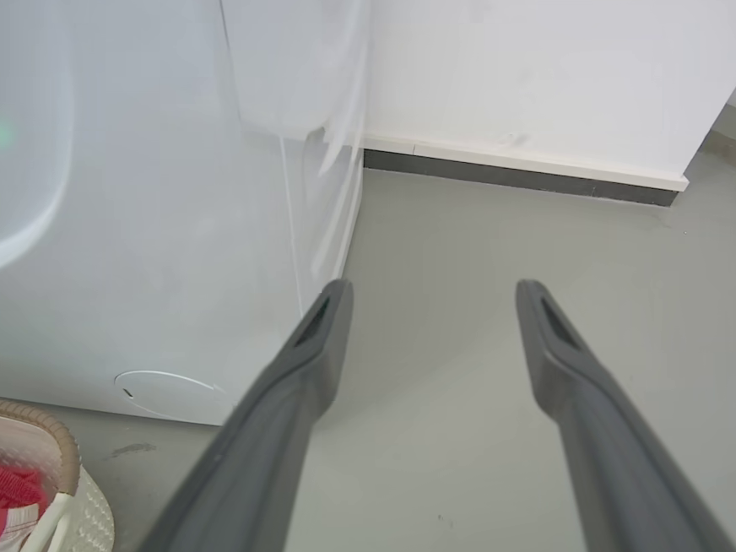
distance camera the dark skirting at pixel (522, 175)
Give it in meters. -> ~0.855m
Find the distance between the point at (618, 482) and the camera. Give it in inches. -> ~2.4in
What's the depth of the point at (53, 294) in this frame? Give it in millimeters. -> ~327mm
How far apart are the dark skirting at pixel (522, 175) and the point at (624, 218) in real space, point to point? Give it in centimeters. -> ~23.6cm
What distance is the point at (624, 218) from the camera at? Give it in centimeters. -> ~81.6cm
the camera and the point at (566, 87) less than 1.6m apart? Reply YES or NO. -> YES
